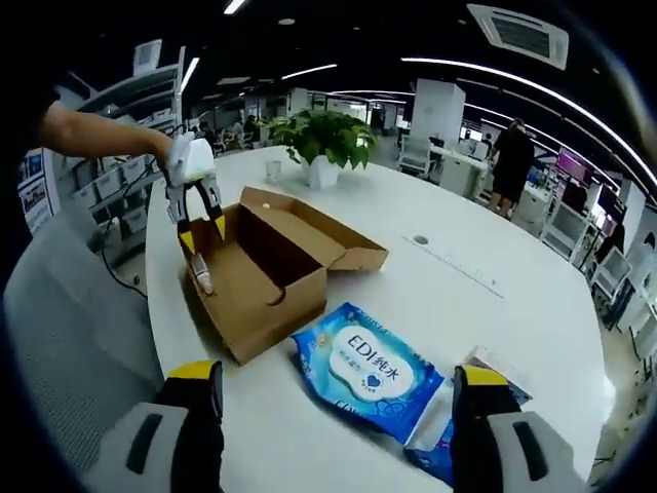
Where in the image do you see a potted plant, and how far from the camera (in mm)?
[323, 138], 620 mm

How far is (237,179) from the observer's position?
86.5cm

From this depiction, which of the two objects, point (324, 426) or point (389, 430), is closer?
point (389, 430)

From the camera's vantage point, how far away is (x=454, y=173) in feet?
8.367

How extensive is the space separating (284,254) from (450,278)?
1.085 ft

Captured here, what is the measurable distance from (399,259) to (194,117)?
23.024ft

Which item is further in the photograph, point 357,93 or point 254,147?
point 357,93

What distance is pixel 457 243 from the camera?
0.528 m

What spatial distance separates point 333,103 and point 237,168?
583.7cm

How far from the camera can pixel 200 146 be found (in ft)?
0.757

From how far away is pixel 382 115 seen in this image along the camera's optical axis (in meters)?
5.009

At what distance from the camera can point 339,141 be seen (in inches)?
25.04

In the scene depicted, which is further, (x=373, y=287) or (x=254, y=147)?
(x=254, y=147)

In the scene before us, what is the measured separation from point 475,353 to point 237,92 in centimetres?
733.9

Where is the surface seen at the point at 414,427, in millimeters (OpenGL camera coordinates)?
(80, -170, -169)

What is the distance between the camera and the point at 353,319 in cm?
28.3

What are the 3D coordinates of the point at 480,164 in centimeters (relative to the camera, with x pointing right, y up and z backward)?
(210.0, 146.3, -242.5)

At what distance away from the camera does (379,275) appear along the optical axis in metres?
0.407
